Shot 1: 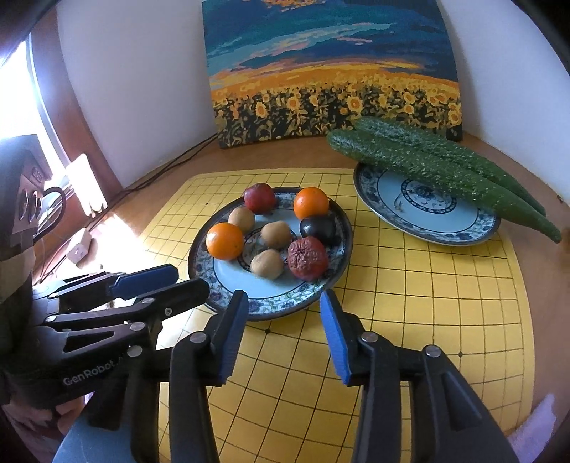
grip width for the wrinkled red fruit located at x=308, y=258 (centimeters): 3
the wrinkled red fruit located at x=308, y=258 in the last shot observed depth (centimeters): 15
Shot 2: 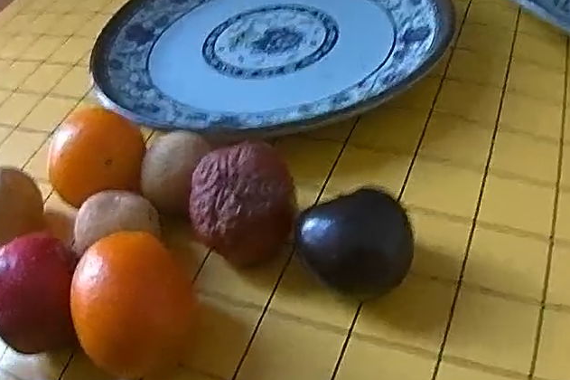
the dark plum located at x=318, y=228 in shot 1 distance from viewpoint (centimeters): 17
